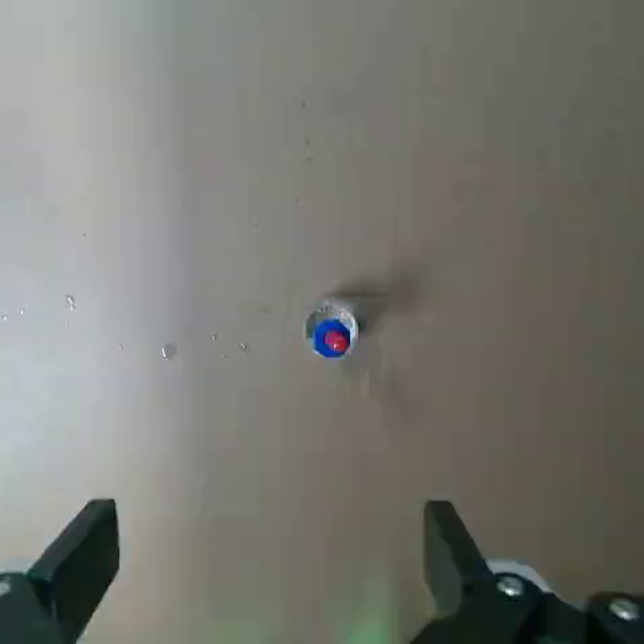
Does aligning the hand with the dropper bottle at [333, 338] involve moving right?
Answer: yes
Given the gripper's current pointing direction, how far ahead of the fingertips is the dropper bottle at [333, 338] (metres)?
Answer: Approximately 0.320 metres.
